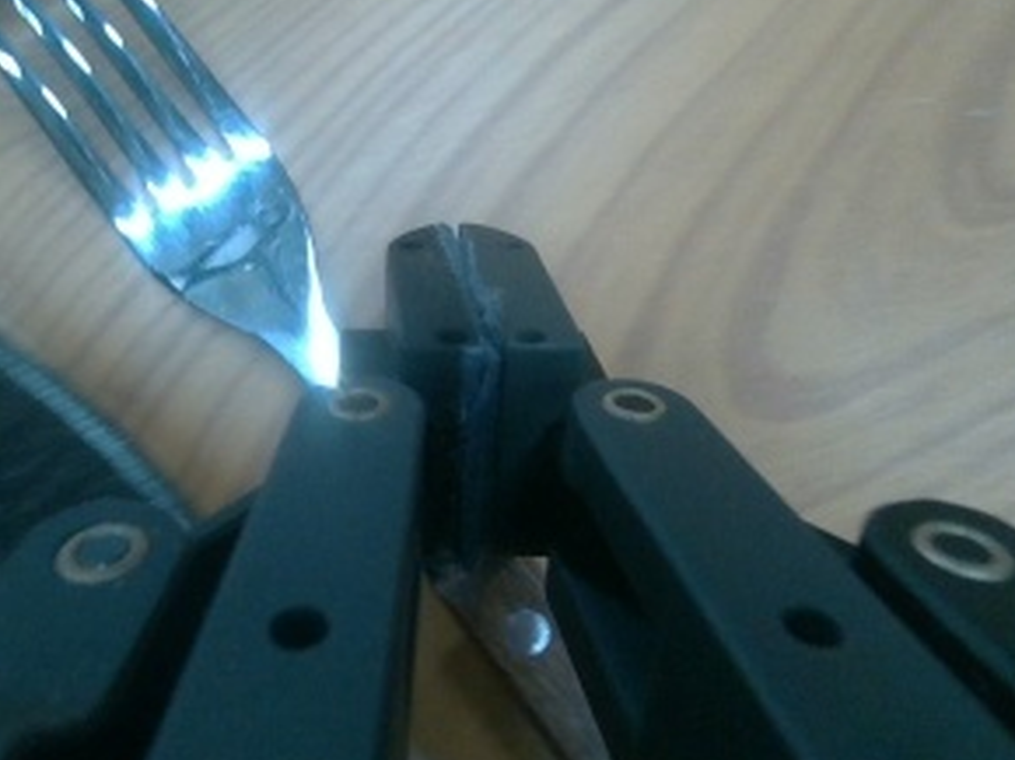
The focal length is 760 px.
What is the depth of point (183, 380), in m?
0.107
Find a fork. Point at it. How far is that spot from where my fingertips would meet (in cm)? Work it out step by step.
Where the fingertips would meet: at (436, 331), depth ≈ 10.8 cm
Fork: at (204, 211), depth ≈ 10.6 cm
Forward = object depth − fingertip depth = 10.6 − 10.8 = -0.2 cm
Right of the fingertips ≈ -3.2 cm
Down from the fingertips ≈ -1.7 cm
Distance = √(forward² + right² + down²) = √((-0.2)² + (-3.2)² + (-1.7)²) = 3.6 cm
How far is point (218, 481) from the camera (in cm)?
10.6
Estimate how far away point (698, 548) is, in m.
0.061
